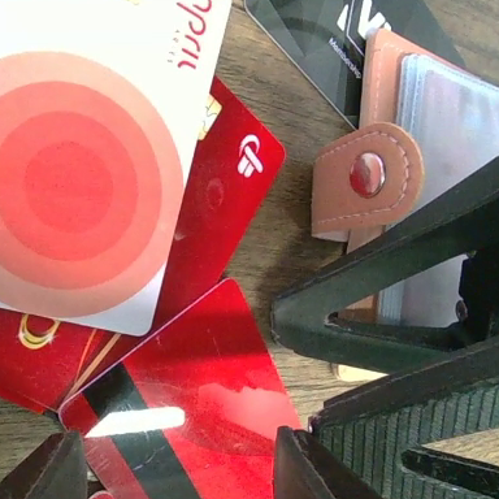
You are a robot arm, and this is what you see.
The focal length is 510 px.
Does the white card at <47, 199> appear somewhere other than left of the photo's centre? no
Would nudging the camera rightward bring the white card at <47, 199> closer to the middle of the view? no
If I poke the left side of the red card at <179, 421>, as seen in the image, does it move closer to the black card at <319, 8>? yes
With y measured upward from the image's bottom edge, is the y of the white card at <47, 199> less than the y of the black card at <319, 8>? yes
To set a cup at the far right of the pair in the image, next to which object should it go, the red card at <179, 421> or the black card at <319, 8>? the black card
